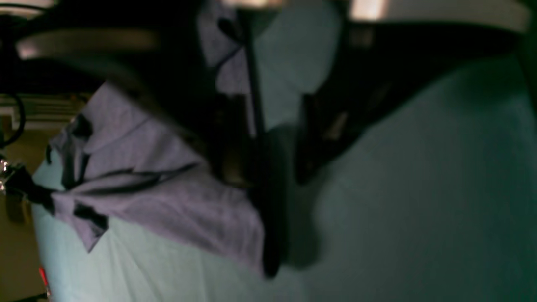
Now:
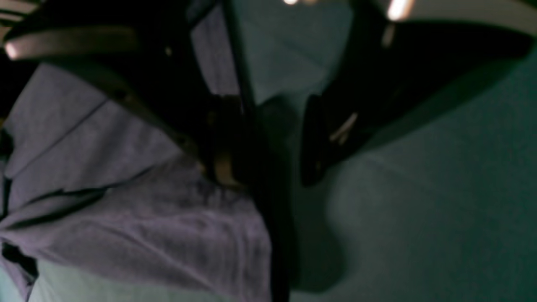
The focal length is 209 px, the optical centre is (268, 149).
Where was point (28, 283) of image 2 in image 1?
[96, 235]
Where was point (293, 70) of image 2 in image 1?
[294, 106]
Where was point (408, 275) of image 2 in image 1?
[360, 267]
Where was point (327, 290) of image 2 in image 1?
[306, 267]
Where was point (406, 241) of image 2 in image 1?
[360, 243]
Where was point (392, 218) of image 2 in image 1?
[352, 225]
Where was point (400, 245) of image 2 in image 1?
[356, 245]
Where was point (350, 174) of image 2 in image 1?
[328, 189]
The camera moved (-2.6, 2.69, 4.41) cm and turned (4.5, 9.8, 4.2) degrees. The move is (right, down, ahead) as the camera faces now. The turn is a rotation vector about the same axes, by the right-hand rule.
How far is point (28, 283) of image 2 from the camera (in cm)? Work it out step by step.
Same point in image 1: (96, 235)
Lens distortion: too large to triangulate
Depth ≈ 32.5 cm
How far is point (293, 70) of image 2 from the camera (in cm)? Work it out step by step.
Same point in image 1: (294, 106)
Lens distortion: small
With the camera's turn undone = (294, 106) rotated by (-4.5, -9.8, -4.2) degrees = (255, 123)
Shift in y = 123 - 70 = 53 px
Pixels from centre = 123 - 149 = -26 px
Depth = (focal length * move down - pixels from centre * move ahead) / shift = (209 * 2.69 - (-26) * 4.41) / 53 = (562.21 - (-114.66)) / 53 = 676.87 / 53 = 12.8 cm
